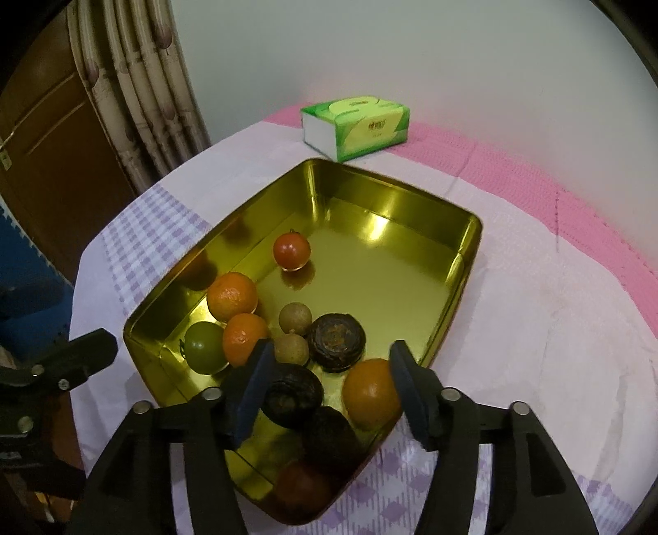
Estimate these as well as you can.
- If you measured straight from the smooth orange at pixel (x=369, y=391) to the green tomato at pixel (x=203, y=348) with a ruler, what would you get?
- about 10.4 cm
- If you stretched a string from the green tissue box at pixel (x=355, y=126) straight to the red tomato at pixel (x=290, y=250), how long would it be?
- about 19.8 cm
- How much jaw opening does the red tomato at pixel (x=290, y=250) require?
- about 3.0 cm
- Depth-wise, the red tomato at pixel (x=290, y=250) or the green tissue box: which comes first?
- the red tomato
